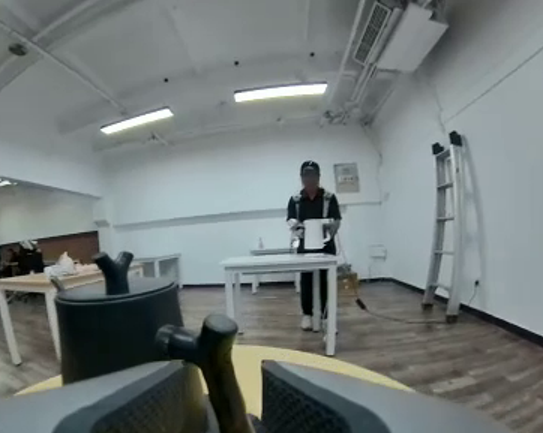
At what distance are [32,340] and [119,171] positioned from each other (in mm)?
4366

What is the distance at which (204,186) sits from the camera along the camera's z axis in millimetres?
4682

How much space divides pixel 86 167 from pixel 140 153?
1321 millimetres

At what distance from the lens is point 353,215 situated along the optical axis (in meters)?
4.514

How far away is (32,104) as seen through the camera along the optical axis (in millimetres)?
2479

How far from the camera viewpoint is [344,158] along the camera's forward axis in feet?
15.156

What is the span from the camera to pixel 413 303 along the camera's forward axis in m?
2.819

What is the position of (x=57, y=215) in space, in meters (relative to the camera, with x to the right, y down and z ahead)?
(-5.926, -0.268, 4.648)

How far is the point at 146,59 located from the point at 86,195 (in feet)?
11.058

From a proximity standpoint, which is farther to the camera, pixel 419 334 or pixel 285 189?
pixel 285 189

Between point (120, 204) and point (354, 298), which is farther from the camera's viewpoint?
point (120, 204)

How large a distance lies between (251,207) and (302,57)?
2783 millimetres

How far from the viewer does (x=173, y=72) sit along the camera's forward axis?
3.126m

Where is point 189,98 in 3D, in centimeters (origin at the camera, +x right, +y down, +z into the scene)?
(-134.4, -214.0, 367.4)

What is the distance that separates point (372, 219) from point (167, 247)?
4.380 m

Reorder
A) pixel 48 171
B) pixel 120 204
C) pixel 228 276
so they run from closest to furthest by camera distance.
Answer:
pixel 228 276 < pixel 48 171 < pixel 120 204

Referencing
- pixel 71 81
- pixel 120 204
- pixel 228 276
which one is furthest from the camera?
pixel 120 204

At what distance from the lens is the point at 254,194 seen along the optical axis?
4.626 meters

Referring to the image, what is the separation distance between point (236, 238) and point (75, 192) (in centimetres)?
374.6

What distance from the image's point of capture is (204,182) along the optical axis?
4689 mm

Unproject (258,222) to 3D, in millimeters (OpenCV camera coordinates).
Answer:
(-253, 117, 4626)

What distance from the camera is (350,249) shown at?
445.3 centimetres
